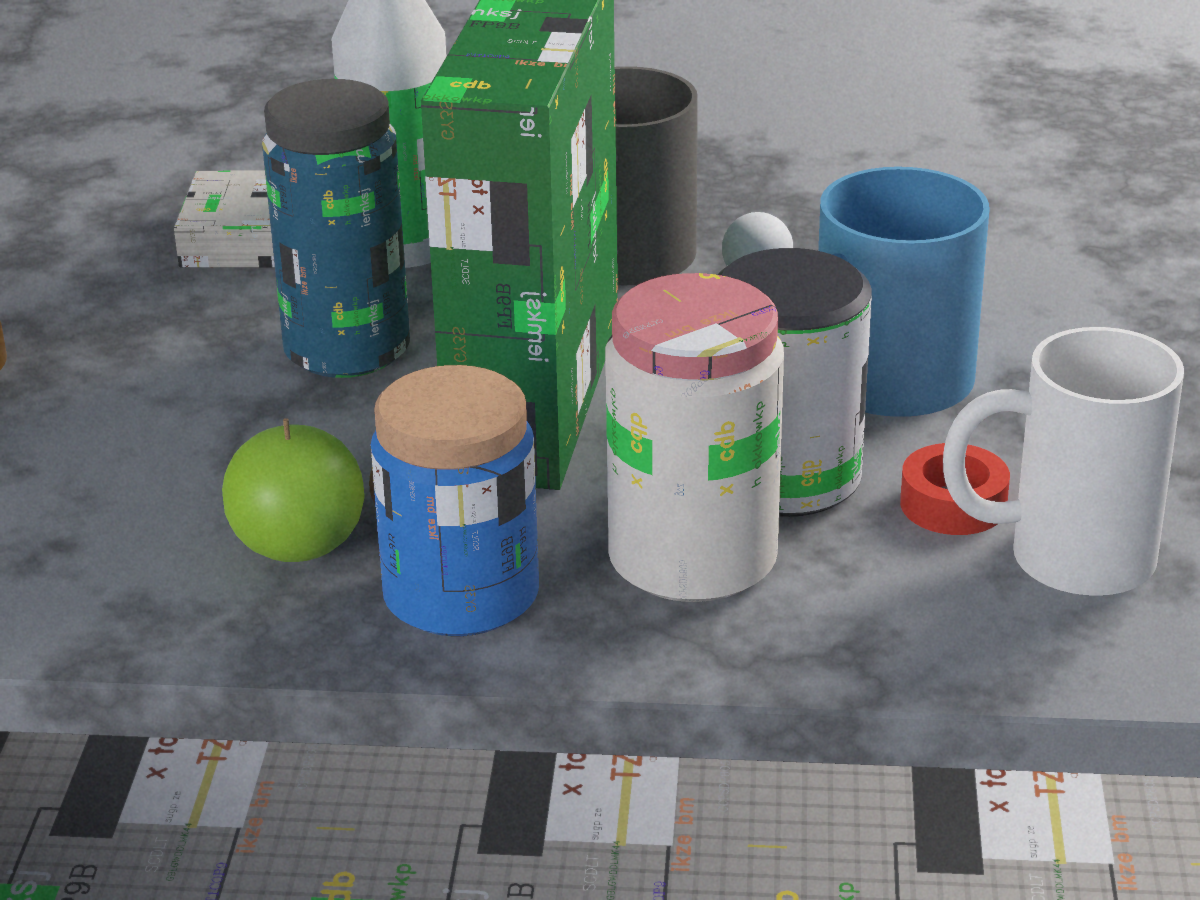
(1) Of the mug at pixel 1084,459 and point 612,835, which lies nearer to the camera?
Solution: the mug at pixel 1084,459
(2) Is the box at pixel 527,207 out past 810 millimetres from the camera?
Solution: yes
(3) Find which of point 905,283 and point 805,237 lies farther from the camera.
Solution: point 805,237
(4) From where this photo was taken, how far away is the jar at pixel 694,436? Answer in mm. Don't use digits.
Solution: one thousand five millimetres
